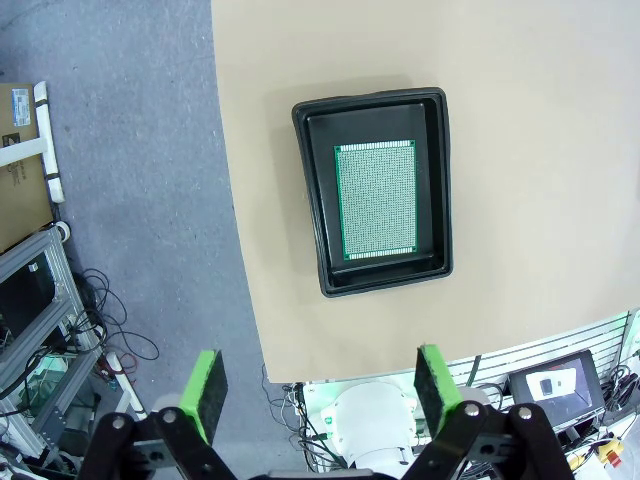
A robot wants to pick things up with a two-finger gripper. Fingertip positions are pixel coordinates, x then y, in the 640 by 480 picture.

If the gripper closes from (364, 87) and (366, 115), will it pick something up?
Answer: Yes

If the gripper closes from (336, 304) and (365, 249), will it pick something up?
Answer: Yes

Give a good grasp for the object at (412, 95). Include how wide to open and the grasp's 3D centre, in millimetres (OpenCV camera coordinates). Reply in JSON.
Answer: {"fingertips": [[410, 200], [463, 194]], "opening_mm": 59, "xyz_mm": [120, -48, 353]}

